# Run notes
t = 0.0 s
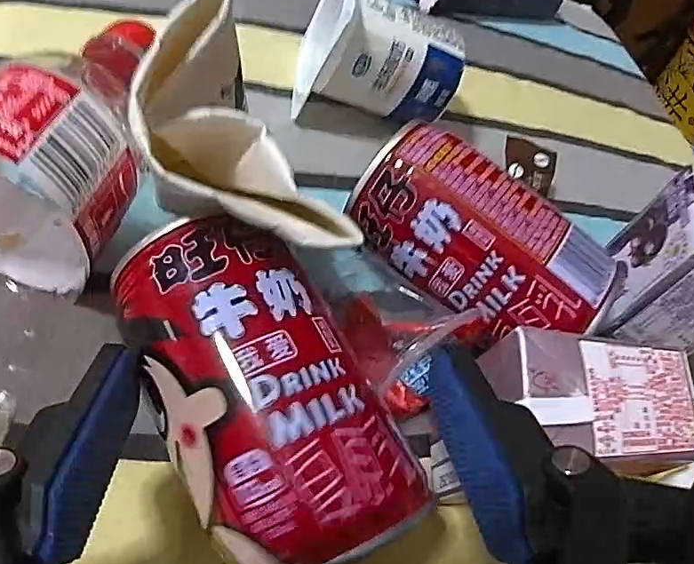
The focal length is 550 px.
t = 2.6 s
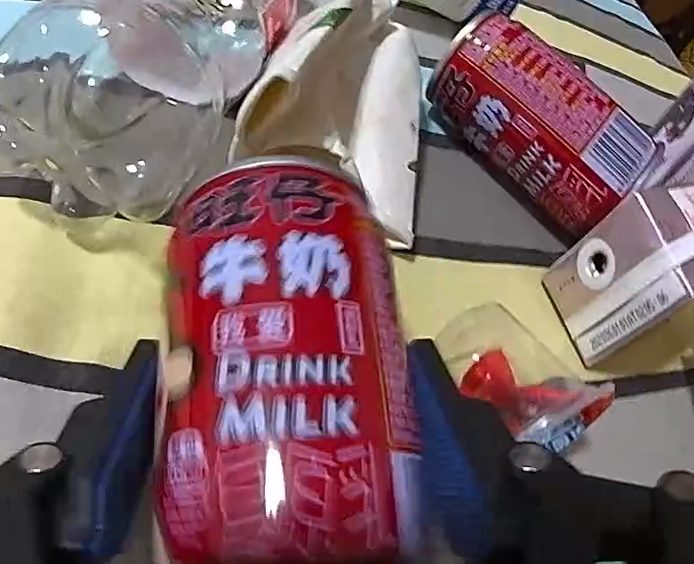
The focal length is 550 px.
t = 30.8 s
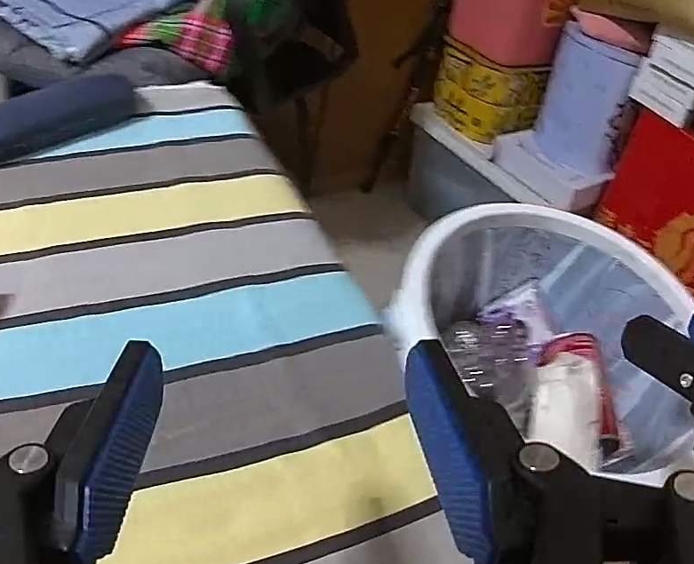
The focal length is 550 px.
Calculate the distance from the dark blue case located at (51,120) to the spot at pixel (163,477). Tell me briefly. Best guess: 28.3 centimetres.
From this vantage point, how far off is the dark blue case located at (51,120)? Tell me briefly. It's 35.1 centimetres away.
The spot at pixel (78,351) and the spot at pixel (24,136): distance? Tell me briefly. I get 19.5 centimetres.
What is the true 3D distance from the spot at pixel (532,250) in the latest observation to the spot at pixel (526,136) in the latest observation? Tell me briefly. Roughly 70.5 centimetres in a straight line.
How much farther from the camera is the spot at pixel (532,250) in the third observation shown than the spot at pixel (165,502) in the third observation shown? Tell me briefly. Roughly 22.0 centimetres farther from the camera.
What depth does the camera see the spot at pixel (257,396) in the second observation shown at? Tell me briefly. It's about 8.5 centimetres away.
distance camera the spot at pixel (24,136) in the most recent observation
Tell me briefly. 33.7 centimetres from the camera.
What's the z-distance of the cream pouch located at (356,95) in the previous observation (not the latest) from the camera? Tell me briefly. Depth: 17.5 centimetres.
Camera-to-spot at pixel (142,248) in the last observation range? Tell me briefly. Around 30.7 centimetres.
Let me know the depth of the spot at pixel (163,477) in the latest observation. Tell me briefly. I'd say 21.3 centimetres.
